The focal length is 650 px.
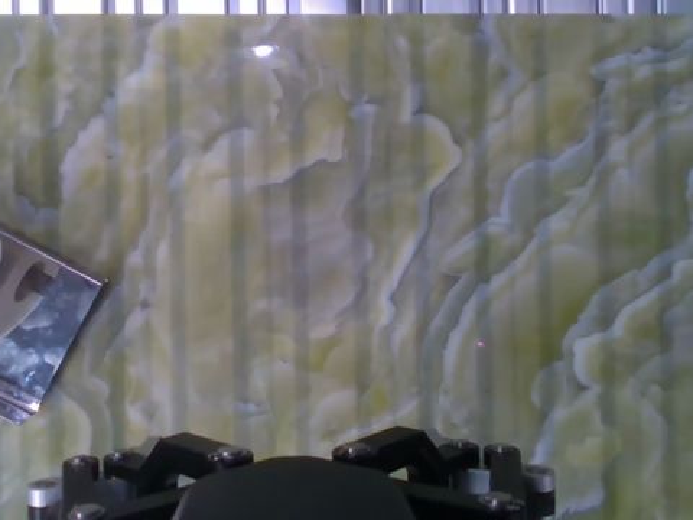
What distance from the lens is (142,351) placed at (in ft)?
1.355

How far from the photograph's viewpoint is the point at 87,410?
16.16 inches

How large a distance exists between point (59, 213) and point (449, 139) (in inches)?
10.07

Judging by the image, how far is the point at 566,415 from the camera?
1.433ft

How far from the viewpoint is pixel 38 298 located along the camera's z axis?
0.401 metres

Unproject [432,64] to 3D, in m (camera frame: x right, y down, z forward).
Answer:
(0.056, -0.127, 0.428)

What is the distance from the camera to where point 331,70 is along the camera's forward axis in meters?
0.422

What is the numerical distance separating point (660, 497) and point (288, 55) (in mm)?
376

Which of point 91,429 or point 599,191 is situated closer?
point 91,429

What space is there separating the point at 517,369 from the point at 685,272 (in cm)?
12.6

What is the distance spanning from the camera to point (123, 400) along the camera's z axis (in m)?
0.412

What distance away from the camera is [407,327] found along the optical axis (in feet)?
1.402

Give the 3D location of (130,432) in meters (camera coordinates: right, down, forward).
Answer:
(-0.138, 0.110, 0.411)

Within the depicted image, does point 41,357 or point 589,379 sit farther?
point 589,379

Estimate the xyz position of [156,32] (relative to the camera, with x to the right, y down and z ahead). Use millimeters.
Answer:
(-122, -146, 413)

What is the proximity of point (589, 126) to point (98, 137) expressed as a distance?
318 mm

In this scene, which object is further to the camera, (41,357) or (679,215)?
(679,215)

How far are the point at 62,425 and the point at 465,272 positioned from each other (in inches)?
10.92

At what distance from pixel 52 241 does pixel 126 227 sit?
0.048m

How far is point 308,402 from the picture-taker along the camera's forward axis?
1.386 ft

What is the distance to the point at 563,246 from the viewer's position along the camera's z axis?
0.436 metres
